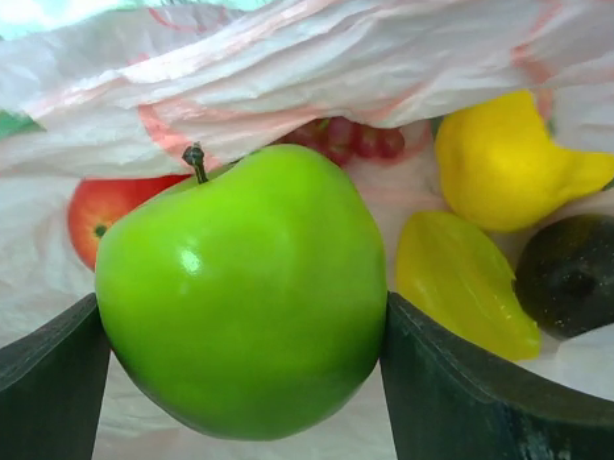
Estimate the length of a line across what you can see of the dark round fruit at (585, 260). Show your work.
True size ≈ 5.3 cm
Edge pixels: (572, 217), (606, 325)
Apparent size = √((606 − 572)² + (325 − 217)²) = 113 px
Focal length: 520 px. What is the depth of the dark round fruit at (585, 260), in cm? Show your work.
Depth = focal length × true size ÷ apparent size = 520 × 5.3 ÷ 113 = 24.4 cm
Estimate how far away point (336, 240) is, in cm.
11.9
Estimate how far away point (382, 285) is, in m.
0.133
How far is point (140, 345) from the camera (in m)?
0.117
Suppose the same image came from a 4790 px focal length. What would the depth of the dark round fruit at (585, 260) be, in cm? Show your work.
Depth = focal length × true size ÷ apparent size = 4790 × 5.3 ÷ 113 = 224.7 cm
